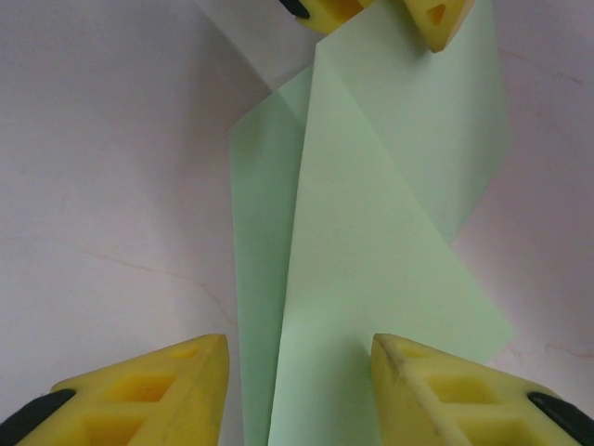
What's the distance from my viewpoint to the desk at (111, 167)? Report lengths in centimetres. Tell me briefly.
I'd estimate 12.5 centimeters.
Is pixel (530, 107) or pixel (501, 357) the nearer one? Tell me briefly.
Pixel (501, 357) is closer to the camera.
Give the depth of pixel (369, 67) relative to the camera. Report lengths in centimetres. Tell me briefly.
11.6 centimeters.
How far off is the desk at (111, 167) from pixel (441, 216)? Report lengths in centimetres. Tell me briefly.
It's about 12.8 centimeters.
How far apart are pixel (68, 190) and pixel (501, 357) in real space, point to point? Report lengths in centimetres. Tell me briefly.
Roughly 17.0 centimeters in a straight line.
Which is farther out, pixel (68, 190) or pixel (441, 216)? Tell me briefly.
The farther one is pixel (441, 216).
